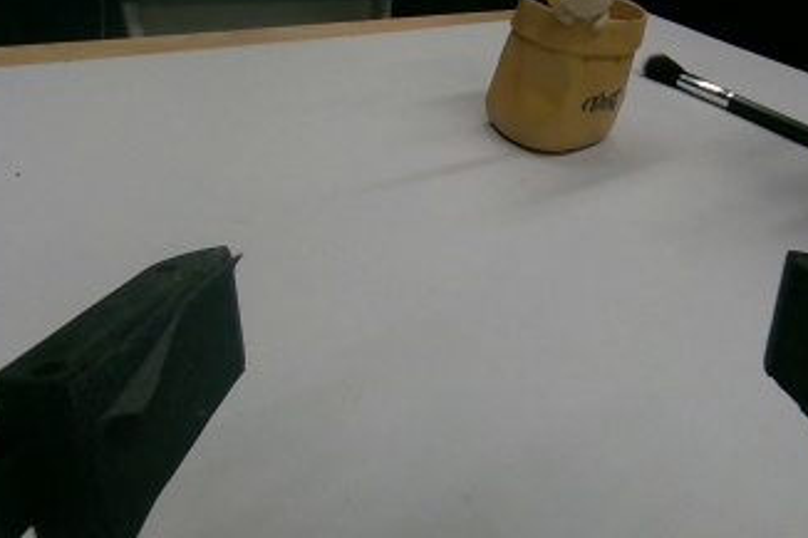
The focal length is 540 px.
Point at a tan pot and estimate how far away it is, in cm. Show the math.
Location: (561, 73)
Edges: (537, 151), (580, 21)
Size in the image = √((580 - 537)² + (151 - 21)²) = 137 px
Real size ≈ 7.2 cm
Distance = focal length × real size / size in the image = 540 × 7.2 / 137 = 28.4 cm
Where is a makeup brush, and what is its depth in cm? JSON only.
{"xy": [665, 70], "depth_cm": 43.5}
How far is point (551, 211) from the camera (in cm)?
27.1
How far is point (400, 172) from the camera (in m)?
0.283
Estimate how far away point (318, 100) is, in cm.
34.0
